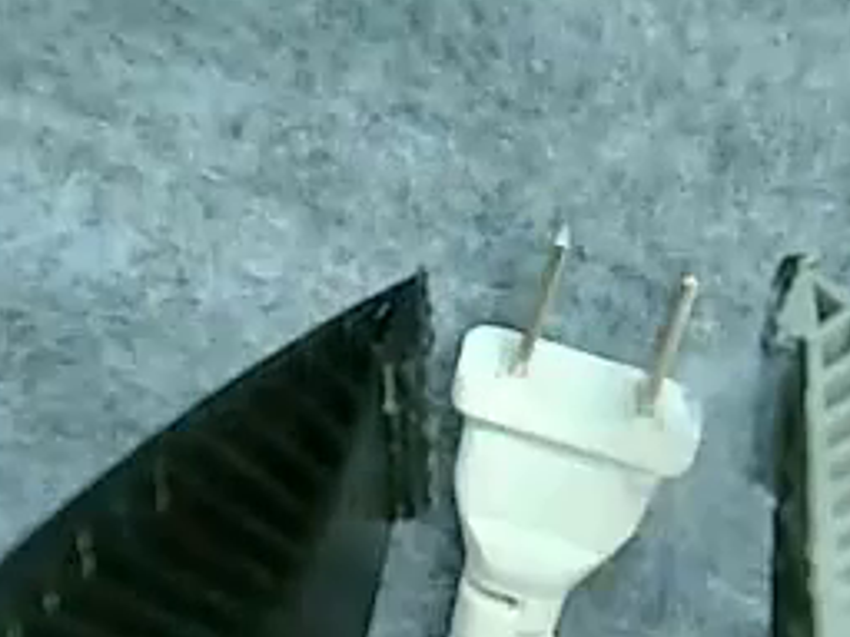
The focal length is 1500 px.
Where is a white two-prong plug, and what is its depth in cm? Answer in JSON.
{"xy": [569, 442], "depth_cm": 13.8}
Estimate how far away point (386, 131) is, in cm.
14.8
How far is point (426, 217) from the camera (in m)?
0.148
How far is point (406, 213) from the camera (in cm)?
14.9
